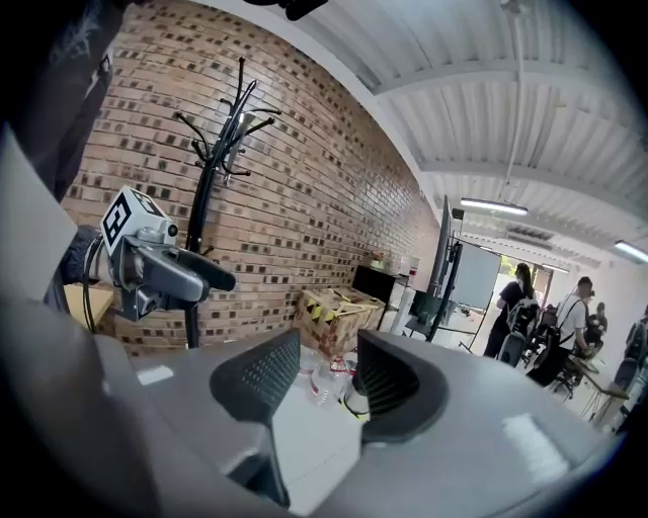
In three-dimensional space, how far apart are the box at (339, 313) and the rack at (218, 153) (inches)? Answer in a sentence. Between the box at (339, 313) and the rack at (218, 153), the distance is 35.3 in.
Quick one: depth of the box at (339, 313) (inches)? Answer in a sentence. In this image, the depth of the box at (339, 313) is roughly 32.5 in.
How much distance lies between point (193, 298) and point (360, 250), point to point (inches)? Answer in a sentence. A straight line from point (193, 298) to point (360, 250) would be 55.2 in long.
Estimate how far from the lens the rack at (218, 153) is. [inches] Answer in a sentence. In this image, the depth of the rack at (218, 153) is roughly 15.0 in.
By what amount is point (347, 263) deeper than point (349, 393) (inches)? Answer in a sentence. From the camera, point (347, 263) is more distant than point (349, 393) by 18.3 in.
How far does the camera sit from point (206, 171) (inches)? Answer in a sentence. Point (206, 171) has a depth from the camera of 15.0 in.
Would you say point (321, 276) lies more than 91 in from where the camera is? No.
